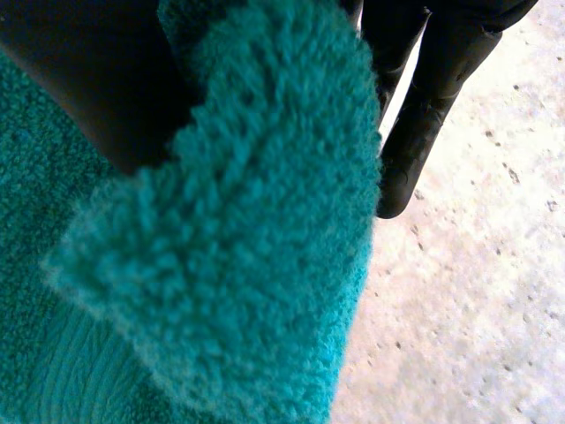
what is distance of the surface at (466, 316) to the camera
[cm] 47.6 cm
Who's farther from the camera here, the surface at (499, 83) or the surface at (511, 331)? the surface at (499, 83)
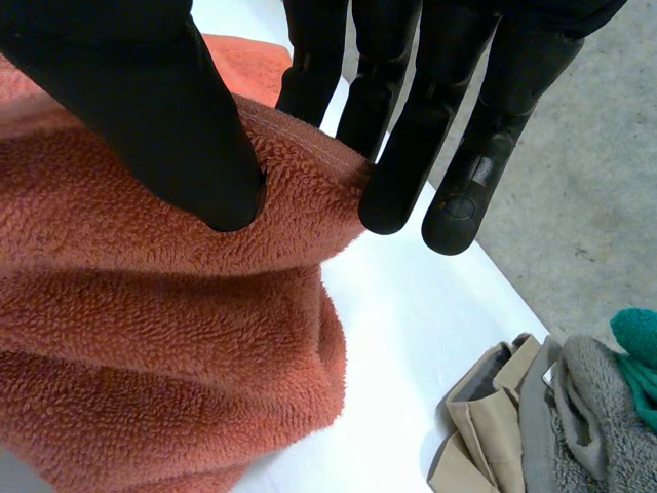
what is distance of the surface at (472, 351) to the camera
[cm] 38.2 cm
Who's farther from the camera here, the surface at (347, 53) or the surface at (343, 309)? the surface at (347, 53)
